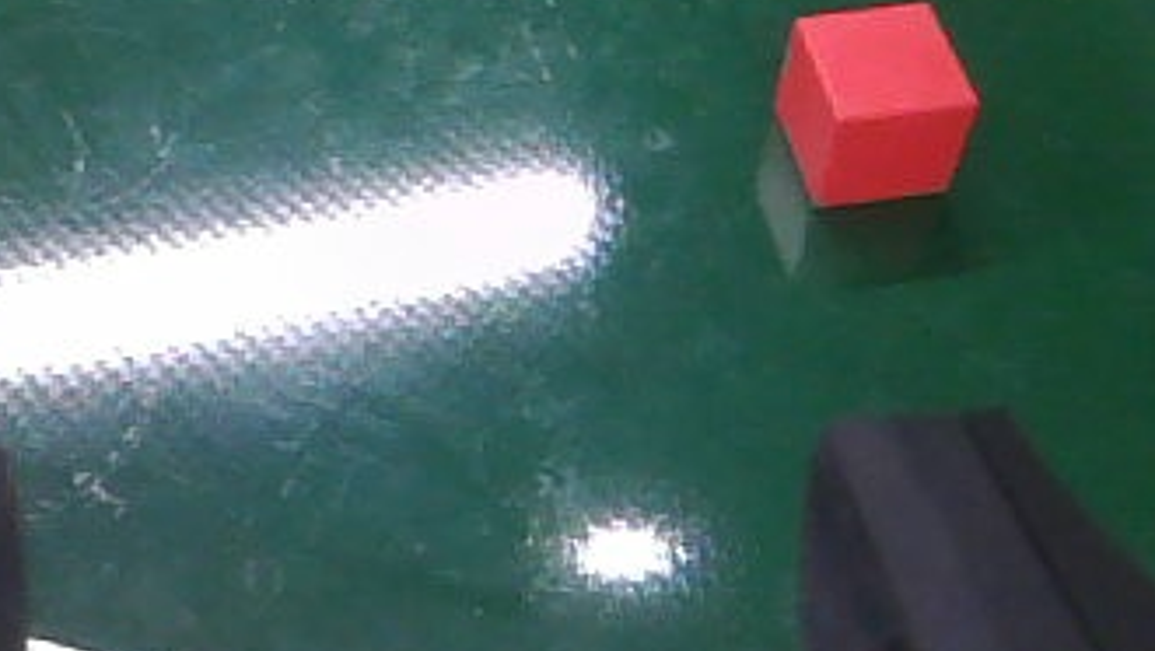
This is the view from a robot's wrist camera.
(1) How wide is the red block, so I know how far to open the claw? Answer in centimetres. Just the number.
Solution: 5.0
